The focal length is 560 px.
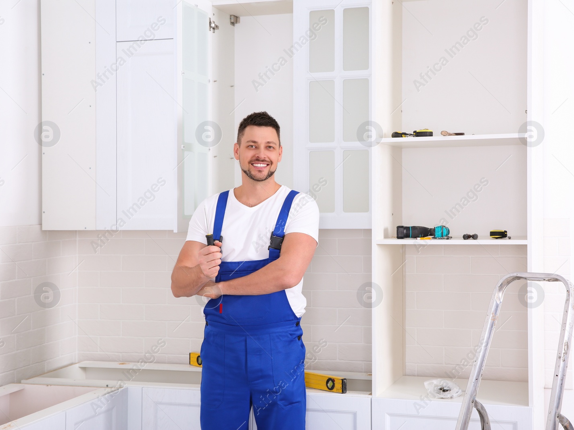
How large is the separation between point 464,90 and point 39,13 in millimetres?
2525

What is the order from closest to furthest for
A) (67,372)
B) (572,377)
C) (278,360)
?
(278,360), (572,377), (67,372)

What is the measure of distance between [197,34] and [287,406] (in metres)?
1.96

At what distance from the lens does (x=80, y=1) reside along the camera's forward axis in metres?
3.27

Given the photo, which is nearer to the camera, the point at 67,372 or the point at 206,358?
the point at 206,358

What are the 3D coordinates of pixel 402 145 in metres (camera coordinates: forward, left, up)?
(2.97, -0.61, 0.37)

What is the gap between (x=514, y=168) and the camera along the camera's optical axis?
119 inches

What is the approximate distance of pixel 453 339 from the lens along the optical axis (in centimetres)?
313

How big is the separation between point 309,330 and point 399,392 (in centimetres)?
74

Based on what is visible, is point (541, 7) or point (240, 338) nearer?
point (240, 338)

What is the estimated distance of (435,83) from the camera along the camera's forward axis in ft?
10.3

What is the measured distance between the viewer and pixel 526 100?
2996 millimetres

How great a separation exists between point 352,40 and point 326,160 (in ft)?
2.11

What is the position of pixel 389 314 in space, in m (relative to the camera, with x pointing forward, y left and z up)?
(2.91, -0.53, -0.51)

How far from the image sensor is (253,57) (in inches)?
135

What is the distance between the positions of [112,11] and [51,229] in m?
1.31

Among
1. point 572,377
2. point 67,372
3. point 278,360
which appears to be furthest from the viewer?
point 67,372

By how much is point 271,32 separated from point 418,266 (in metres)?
1.64

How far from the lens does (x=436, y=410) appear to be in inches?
102

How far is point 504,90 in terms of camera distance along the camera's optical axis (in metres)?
3.05

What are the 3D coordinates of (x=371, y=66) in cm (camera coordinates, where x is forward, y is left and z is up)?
(268, -40, 71)

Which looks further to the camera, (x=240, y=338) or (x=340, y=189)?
(x=340, y=189)

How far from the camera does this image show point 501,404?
252 centimetres
